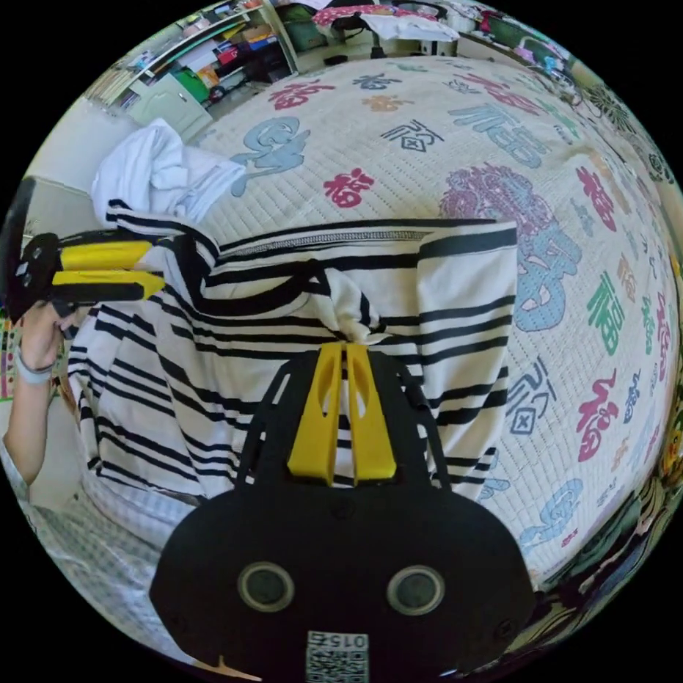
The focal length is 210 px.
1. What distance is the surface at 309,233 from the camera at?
The surface at 309,233 appears at a camera distance of 142 mm.
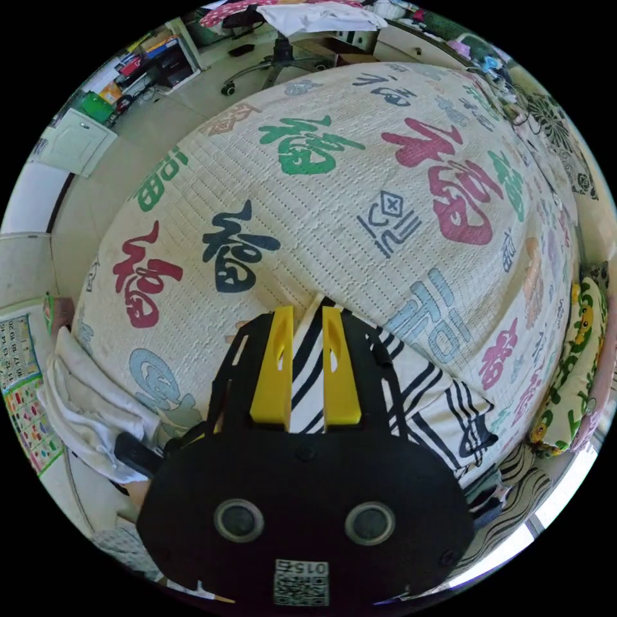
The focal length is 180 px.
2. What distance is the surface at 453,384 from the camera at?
The surface at 453,384 appears at a camera distance of 169 mm.
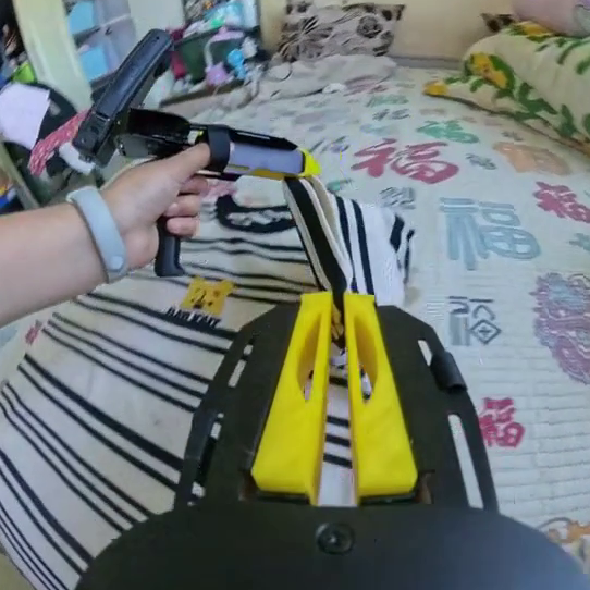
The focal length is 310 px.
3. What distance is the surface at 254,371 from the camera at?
The surface at 254,371 appears at a camera distance of 85 mm.
